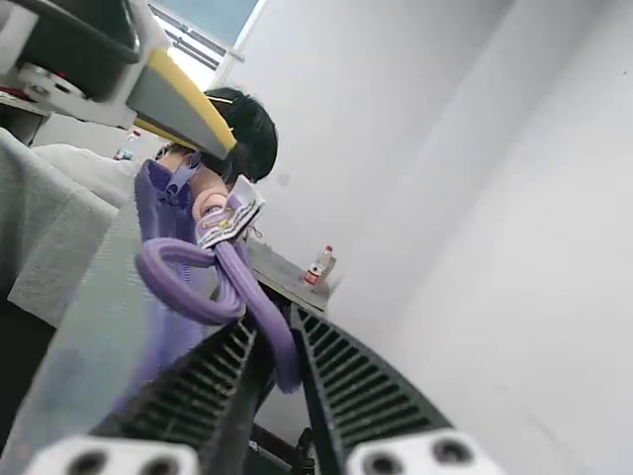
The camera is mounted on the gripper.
> which of the spot at (296,165) and the spot at (287,359) does the camera see from farther away
the spot at (296,165)
> What distance separates the spot at (195,310) from the camera?
about 4.4 inches
> Which sits in front relative to the camera, the spot at (314,404) or the spot at (276,232)?
the spot at (314,404)
> The spot at (310,78) is how far from the camera?
about 87.6 inches
> Along the viewing direction, how far away is the spot at (16,37)?
about 5.4 inches
